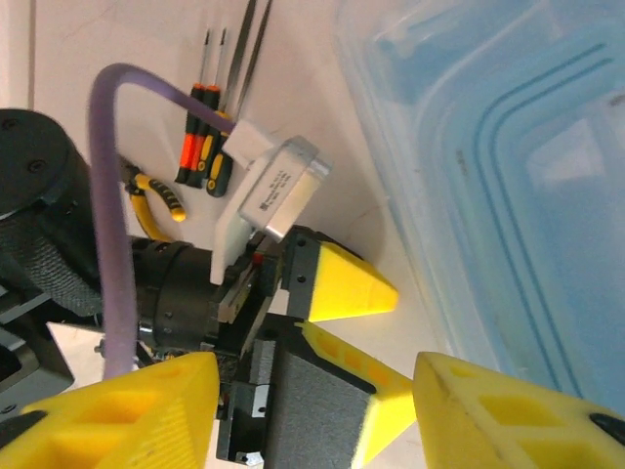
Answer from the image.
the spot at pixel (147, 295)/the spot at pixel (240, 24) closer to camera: the spot at pixel (147, 295)
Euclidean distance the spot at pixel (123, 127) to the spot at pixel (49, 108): 19.6 cm
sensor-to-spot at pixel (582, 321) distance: 20.5 cm
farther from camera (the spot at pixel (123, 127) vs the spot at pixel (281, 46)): the spot at pixel (123, 127)
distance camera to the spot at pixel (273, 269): 20.7 cm
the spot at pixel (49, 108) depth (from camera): 54.2 cm
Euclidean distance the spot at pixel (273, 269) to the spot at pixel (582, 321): 16.9 cm
